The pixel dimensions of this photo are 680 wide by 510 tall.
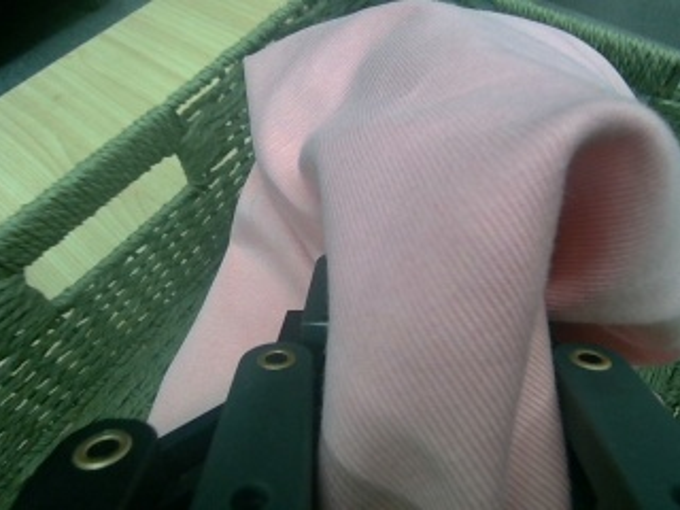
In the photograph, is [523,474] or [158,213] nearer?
[523,474]

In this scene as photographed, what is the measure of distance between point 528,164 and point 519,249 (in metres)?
0.012

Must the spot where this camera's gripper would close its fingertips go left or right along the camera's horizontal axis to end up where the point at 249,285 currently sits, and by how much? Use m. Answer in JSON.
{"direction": "left", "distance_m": 0.045}

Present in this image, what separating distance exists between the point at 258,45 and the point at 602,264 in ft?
0.603

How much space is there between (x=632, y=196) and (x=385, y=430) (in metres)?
0.053

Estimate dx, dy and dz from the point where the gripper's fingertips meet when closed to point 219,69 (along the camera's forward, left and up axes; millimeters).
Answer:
(91, 67, 87)

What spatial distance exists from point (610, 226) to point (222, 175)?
0.202 meters

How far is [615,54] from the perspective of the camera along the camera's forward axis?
0.195m

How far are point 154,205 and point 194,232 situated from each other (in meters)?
0.086

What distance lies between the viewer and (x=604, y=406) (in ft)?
0.206

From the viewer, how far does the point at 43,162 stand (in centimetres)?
34.1

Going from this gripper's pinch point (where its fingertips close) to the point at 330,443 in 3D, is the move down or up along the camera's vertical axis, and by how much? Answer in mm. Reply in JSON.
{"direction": "down", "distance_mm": 20}

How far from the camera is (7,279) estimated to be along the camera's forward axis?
6.67 inches

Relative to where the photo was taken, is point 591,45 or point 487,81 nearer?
point 487,81

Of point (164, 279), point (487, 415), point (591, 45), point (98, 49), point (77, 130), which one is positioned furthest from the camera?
point (98, 49)

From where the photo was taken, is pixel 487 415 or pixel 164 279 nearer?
pixel 487 415

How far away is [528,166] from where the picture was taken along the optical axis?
6.3 cm

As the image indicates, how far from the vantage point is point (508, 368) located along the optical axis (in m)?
0.063

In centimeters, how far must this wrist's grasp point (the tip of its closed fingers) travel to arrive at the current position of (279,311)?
5.3

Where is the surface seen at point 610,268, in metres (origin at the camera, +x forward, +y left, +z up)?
(0.078, -0.048, -0.002)

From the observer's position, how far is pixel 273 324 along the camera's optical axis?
0.148 meters

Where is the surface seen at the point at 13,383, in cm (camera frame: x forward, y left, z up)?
(20.1, 13.7, -5.4)

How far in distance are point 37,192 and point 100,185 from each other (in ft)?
0.620

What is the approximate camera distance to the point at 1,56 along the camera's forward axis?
1342mm

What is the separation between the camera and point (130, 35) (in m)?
0.413

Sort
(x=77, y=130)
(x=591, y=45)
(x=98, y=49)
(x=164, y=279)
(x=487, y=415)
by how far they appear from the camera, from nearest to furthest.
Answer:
1. (x=487, y=415)
2. (x=591, y=45)
3. (x=164, y=279)
4. (x=77, y=130)
5. (x=98, y=49)

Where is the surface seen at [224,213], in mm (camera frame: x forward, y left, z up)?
(264, 65, 23)
